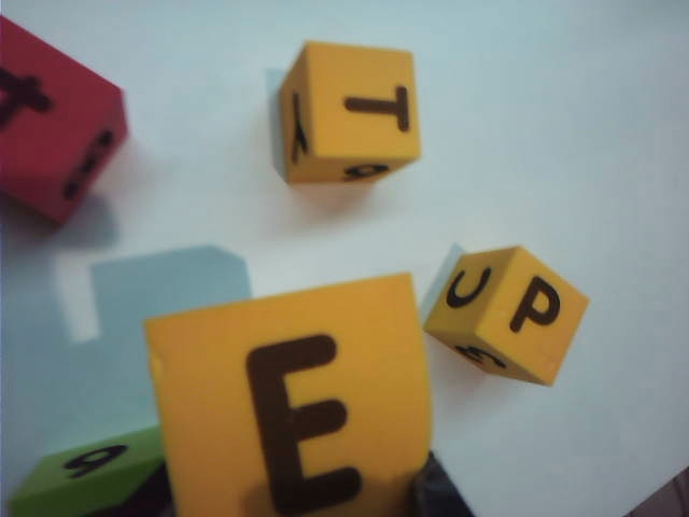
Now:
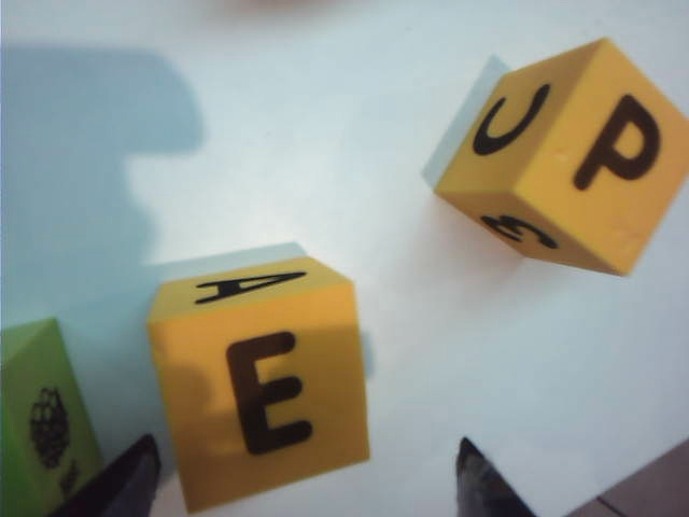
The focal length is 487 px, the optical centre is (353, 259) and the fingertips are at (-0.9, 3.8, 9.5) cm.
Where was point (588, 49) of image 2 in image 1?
[510, 251]
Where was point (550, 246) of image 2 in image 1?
[501, 366]
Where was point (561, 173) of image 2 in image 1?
[503, 322]
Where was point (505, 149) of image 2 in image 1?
[467, 305]
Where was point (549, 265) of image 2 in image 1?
[502, 379]
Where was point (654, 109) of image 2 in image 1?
[553, 283]
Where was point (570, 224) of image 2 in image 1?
[511, 353]
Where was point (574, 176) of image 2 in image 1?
[510, 324]
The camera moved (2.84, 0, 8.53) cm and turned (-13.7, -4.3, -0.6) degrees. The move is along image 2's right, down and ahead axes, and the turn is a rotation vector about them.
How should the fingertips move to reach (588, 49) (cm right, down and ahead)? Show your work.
In image 1: (510, 251)
Lens distortion: small
Corrected for the turn = (510, 251) rotated by (13.7, 4.3, 0.6) degrees = (558, 132)
Disparity in y = 132 - 49 = 83 px
Pixels from centre = 132 - 259 = -127 px
Depth = (focal length · move down - pixels from centre · move ahead) / disparity = (487 · 0 - (-127) · 8.53) / 83 = (0 - (-1083.31)) / 83 = 1083.31 / 83 = 13.1 cm
Right of the camera = (x - centre x) · depth / focal length = (588 - 353) · 13.1 / 487 = 6.3 cm
Down from the camera = (y - centre y) · depth / focal length = (49 - 259) · 13.1 / 487 = -5.6 cm
From the fingertips = (right, down, depth) - fingertips = (6.3, -5.6, 13.1) - (-0.9, 3.8, 9.5) = (7.2, -9.4, 3.6) cm
If I closed now, would that point be between the fingertips? no
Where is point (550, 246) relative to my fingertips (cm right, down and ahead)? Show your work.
In image 1: (501, 366)
Lens distortion: small, but the point shifts too little to triangulate reliably
Depth by eye ≈ 16.2 cm
Right of the camera = (x - centre x) · depth / focal length = (550 - 353) · 16.2 / 487 = 6.6 cm
Down from the camera = (y - centre y) · depth / focal length = (246 - 259) · 16.2 / 487 = -0.4 cm
From the fingertips = (right, down, depth) - fingertips = (6.6, -0.4, 16.2) - (-0.9, 3.8, 9.5) = (7.5, -4.2, 6.7) cm
If I closed now, would that point be between the fingertips? no
